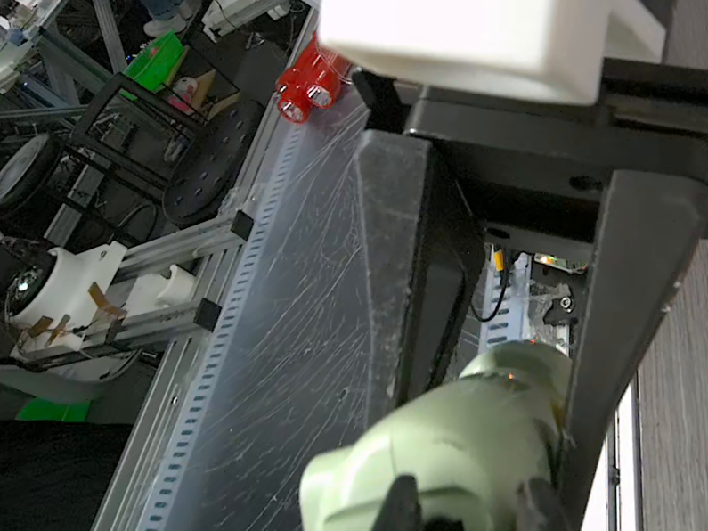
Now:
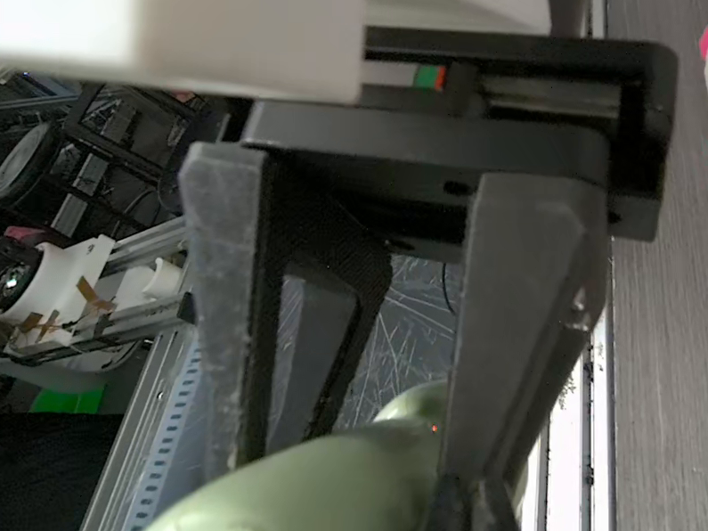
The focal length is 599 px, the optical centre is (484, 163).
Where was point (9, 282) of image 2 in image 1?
[21, 286]
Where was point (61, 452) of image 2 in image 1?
[59, 461]
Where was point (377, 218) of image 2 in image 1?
[488, 207]
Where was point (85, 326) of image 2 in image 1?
[96, 331]
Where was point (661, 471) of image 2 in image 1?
[686, 470]
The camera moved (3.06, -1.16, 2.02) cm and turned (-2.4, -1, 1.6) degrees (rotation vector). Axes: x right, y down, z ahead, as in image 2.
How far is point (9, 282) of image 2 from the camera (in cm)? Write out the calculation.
Match in image 1: (21, 286)
Lens distortion: small, but non-square pixels can throw off triangulation
Depth by eye ≈ 79.4 cm
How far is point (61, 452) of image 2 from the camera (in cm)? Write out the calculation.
Match in image 1: (59, 461)
Lens distortion: small, but non-square pixels can throw off triangulation
Depth by eye ≈ 81.3 cm
